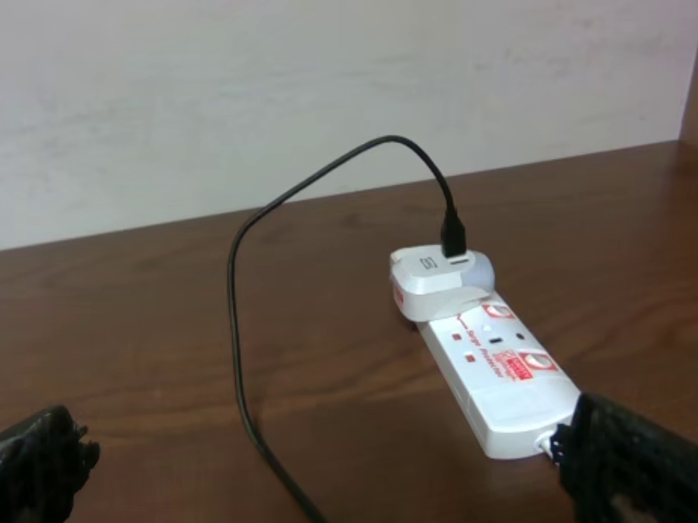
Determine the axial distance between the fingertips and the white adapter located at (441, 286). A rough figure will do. about 23 centimeters
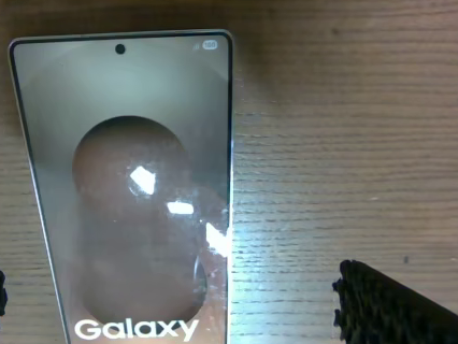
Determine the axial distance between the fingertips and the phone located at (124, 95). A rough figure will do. about 5 centimeters
